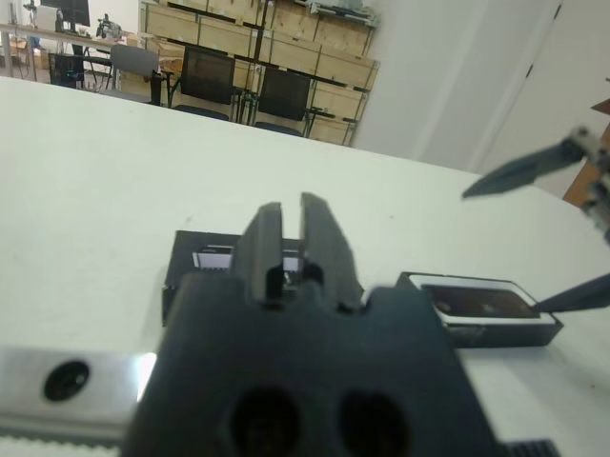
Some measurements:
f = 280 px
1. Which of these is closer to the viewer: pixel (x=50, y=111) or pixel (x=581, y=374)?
Pixel (x=581, y=374).
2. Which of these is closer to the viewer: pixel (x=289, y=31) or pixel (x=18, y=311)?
Pixel (x=18, y=311).
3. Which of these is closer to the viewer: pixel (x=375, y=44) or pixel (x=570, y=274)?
Pixel (x=570, y=274).
